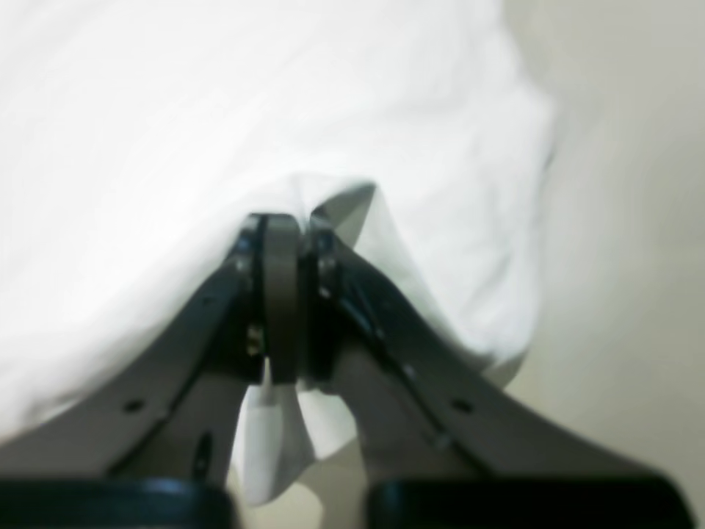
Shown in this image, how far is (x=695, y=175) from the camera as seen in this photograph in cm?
23.1

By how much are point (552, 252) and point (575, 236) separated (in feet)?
0.050

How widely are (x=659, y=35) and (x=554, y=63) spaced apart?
0.062m

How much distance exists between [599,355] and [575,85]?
0.516ft

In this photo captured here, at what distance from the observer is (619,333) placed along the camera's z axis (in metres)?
0.216

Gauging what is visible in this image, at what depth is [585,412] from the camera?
0.684 ft

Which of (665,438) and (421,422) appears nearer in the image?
(421,422)

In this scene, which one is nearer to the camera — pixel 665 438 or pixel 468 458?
pixel 468 458

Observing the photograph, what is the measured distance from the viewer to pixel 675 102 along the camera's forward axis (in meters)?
0.242

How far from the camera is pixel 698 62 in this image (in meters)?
0.246

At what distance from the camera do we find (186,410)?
0.060m

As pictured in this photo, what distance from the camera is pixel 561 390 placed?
21.2 centimetres

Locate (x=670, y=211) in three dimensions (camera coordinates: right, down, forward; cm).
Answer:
(17.0, -2.9, 22.8)

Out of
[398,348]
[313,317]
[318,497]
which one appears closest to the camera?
[398,348]

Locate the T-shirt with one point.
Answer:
[73, 184]

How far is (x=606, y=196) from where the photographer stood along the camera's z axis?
233 millimetres

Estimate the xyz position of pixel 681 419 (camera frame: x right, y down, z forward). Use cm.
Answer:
(15.9, 7.5, 20.4)

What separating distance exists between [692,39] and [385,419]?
0.309 metres
